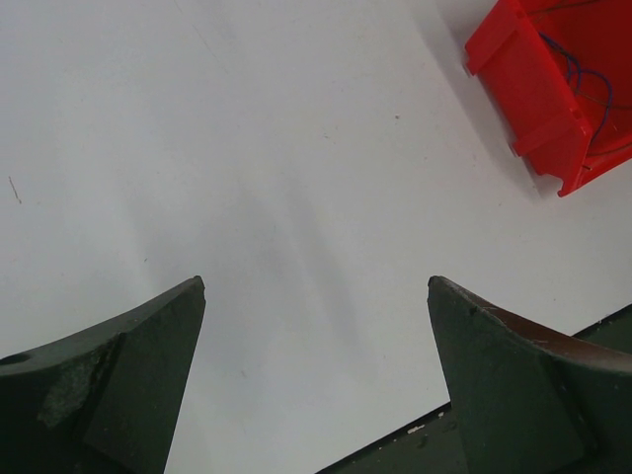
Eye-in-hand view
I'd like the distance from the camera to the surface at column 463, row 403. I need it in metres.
around 0.115 metres

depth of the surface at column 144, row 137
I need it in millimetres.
around 335 millimetres

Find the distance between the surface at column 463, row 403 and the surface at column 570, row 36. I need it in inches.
around 16.2 inches

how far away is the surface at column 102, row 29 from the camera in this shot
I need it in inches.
around 13.6 inches

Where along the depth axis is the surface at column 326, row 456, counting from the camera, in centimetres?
around 31.4 centimetres

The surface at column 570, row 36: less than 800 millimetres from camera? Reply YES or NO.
YES

